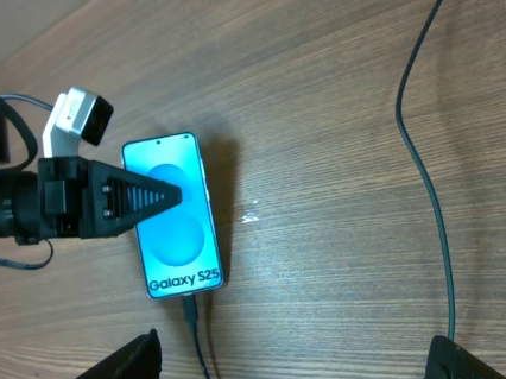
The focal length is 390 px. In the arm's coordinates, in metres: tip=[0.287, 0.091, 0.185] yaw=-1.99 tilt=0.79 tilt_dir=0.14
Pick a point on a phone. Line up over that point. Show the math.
Phone: pixel (179, 251)
Going straight down, the gripper lands at: (429, 318)
Error right in the image ≈ -0.206 m
Error up in the image ≈ 0.054 m
Image right, in the arm's axes = (cos(yaw), sin(yaw)) = (cos(-1.99), sin(-1.99)) = (-0.407, -0.913)
Image up, in the arm's axes = (-sin(yaw), cos(yaw)) = (0.913, -0.407)
Move = error right · image right + error up · image up = -0.206 · (-0.407, -0.913) + 0.054 · (0.913, -0.407) = (0.133, 0.166) m
New position = tip + move = (0.287, 0.091) + (0.133, 0.166) = (0.420, 0.257) m
Distance to move = √(0.133² + 0.166²) = 0.213 m
Already lined up (within 0.02 m)? 0.213 ≥ 0.02, so no
